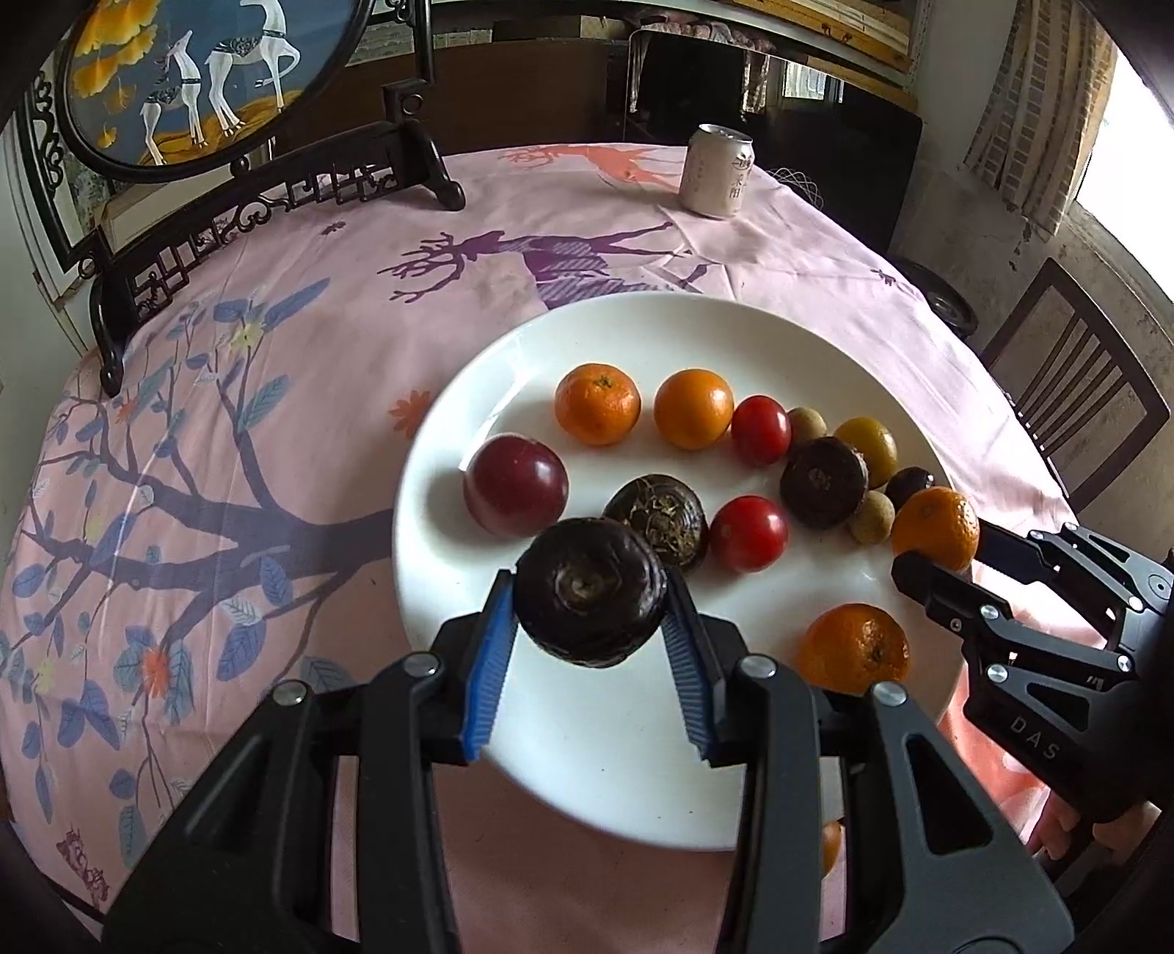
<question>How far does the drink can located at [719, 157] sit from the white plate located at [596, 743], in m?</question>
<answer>Approx. 0.447 metres</answer>
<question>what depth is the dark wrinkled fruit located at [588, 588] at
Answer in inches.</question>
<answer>Approx. 4.3 inches</answer>
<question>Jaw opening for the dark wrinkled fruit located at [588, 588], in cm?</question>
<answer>Approx. 3.8 centimetres</answer>
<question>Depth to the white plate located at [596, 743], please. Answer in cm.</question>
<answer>Approx. 13.3 centimetres</answer>
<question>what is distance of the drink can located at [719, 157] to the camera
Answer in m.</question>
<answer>Approx. 0.334 metres</answer>
